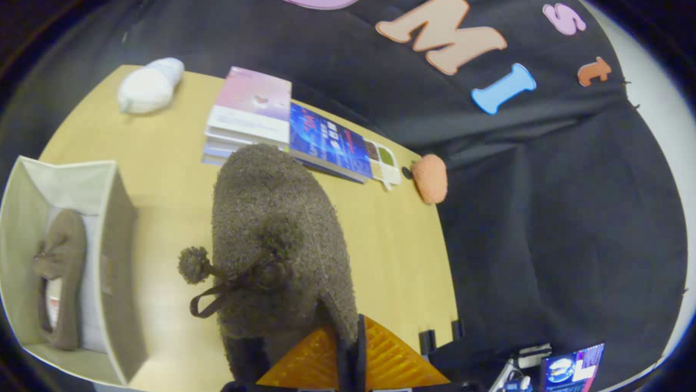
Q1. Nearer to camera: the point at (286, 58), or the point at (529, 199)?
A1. the point at (286, 58)

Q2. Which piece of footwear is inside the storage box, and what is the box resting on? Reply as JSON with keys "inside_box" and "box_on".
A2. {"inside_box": "brown slipper", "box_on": "table"}

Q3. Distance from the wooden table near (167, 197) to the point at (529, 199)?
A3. 119.0 cm

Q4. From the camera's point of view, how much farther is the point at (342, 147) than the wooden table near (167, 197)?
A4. 27.9 cm

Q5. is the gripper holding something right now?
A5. Yes, it's holding a fuzzy brown slipper with pom-poms.

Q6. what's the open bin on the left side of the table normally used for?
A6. storing and organizing small items

